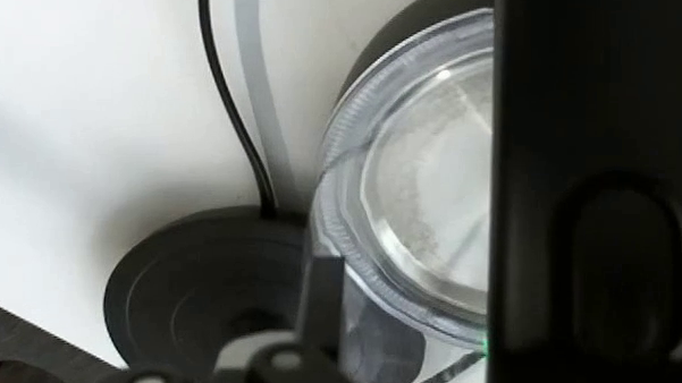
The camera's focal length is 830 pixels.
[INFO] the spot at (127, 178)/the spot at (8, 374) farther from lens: the spot at (8, 374)
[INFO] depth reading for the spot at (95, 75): 32.2 centimetres
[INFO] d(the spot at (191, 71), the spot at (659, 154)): 22.1 centimetres
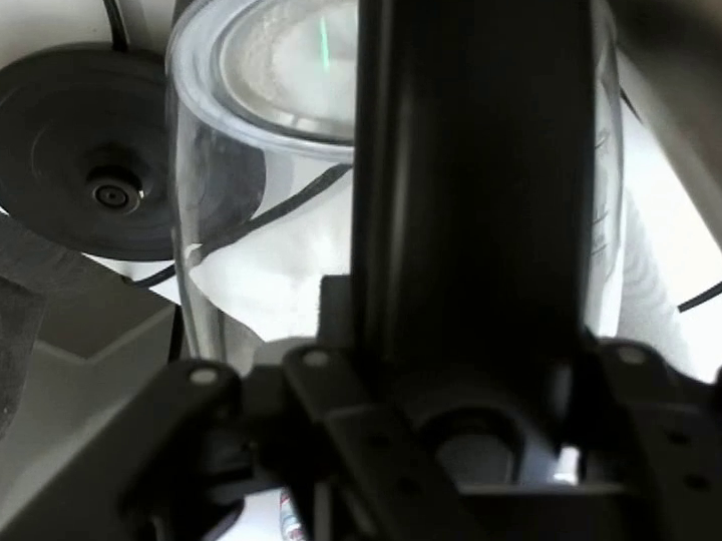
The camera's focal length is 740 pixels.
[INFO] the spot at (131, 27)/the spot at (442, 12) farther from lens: the spot at (131, 27)
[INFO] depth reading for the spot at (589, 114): 13.4 centimetres
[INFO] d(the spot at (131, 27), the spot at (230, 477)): 25.7 centimetres
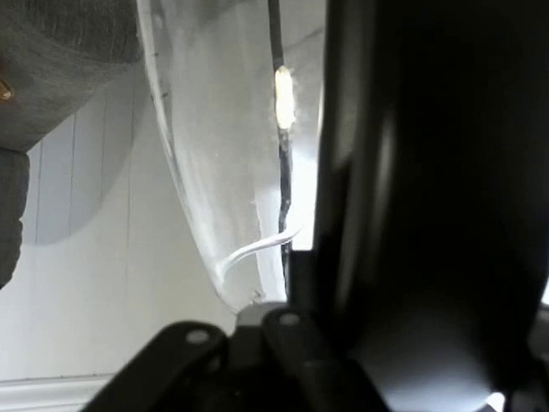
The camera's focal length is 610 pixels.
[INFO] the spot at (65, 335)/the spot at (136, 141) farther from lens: the spot at (136, 141)
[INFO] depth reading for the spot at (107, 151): 165.4 centimetres
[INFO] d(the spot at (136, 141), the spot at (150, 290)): 43.0 centimetres
